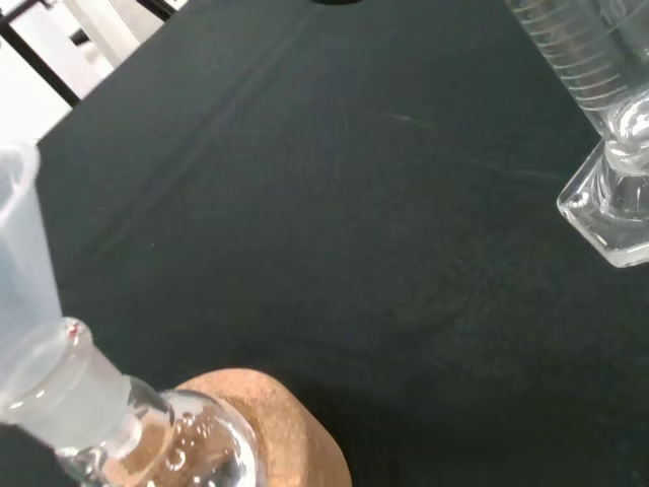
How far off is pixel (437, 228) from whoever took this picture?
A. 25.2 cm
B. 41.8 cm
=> A.
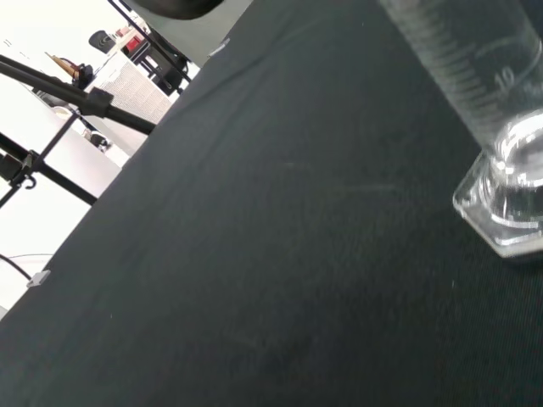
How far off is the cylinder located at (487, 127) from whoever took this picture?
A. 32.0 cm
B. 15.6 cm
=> B.
